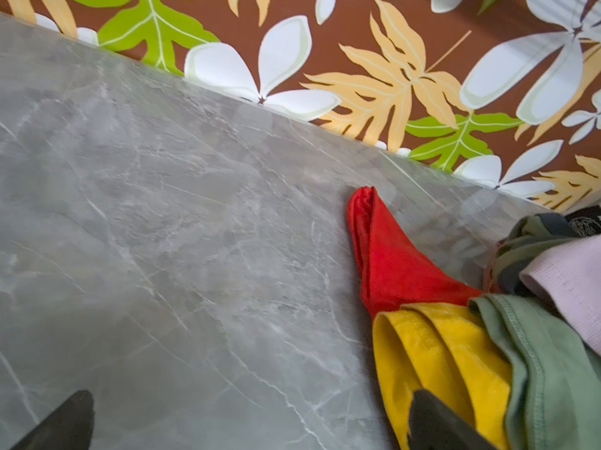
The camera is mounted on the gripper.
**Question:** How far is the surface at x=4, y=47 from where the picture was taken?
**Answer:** 27.7 centimetres.

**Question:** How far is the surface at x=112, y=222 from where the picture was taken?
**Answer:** 23.3 centimetres.

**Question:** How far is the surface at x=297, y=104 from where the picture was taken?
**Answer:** 48.7 centimetres.

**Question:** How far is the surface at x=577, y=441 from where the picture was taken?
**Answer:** 21.5 centimetres.

